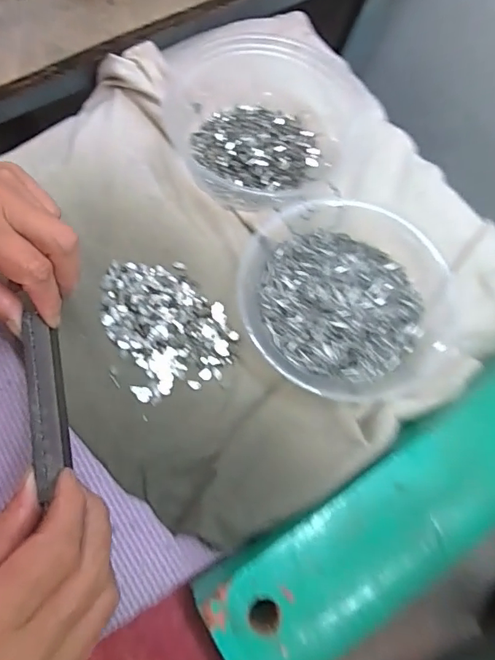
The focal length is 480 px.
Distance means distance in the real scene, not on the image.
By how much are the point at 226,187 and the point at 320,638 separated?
10.46 inches

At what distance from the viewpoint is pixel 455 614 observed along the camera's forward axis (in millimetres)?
251

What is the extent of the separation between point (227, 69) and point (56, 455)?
292 millimetres

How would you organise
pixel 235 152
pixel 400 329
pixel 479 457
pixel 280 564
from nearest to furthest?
pixel 280 564, pixel 479 457, pixel 400 329, pixel 235 152

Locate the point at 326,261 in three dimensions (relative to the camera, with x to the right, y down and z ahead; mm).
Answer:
(46, -47, 318)

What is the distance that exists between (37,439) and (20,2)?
0.347m

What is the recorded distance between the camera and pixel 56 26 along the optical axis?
334mm

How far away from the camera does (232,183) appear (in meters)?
0.348

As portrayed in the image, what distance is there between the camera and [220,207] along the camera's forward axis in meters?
0.345

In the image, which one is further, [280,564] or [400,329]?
[400,329]

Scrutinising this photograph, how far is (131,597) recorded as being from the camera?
0.912 ft

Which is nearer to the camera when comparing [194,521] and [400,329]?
[194,521]

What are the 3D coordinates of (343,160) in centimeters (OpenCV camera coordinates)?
(6.9, -13.4, 37.6)

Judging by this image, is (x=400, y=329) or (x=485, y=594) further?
(x=400, y=329)

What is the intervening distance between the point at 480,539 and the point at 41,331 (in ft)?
0.775

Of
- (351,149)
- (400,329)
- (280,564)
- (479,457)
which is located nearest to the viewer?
(280,564)

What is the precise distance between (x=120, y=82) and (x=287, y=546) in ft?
1.101

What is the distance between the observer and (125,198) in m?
0.330

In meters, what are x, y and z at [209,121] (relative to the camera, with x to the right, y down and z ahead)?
(-0.032, -0.163, 0.355)

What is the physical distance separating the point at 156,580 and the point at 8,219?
0.695 feet

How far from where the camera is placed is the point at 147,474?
0.950 ft

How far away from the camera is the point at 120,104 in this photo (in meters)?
0.362

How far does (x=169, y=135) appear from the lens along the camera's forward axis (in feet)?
1.151
